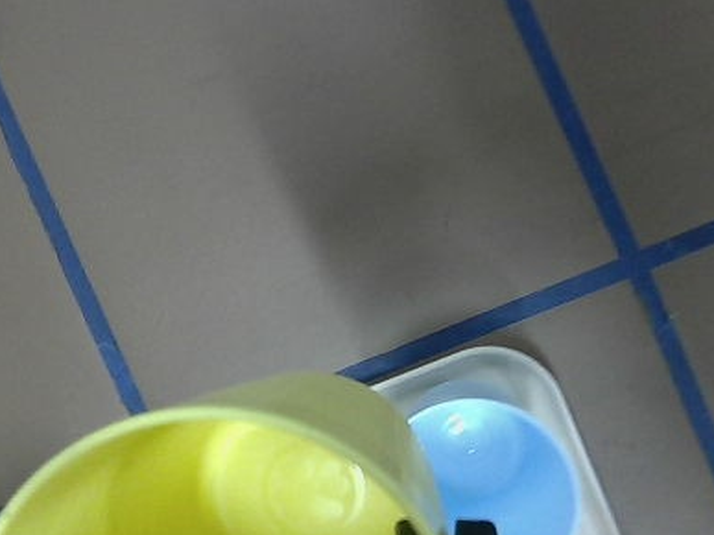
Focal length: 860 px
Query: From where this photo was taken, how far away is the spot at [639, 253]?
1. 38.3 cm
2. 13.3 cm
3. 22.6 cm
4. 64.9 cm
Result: 1.
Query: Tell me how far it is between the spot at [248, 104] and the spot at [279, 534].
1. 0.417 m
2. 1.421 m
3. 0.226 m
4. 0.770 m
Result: 3.
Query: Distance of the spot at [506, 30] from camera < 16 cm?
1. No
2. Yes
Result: 1.
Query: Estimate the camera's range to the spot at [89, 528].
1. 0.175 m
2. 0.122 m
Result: 1.
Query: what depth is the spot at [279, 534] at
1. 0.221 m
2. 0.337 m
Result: 1.
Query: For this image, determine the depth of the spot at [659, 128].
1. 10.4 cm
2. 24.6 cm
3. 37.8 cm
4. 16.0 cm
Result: 3.
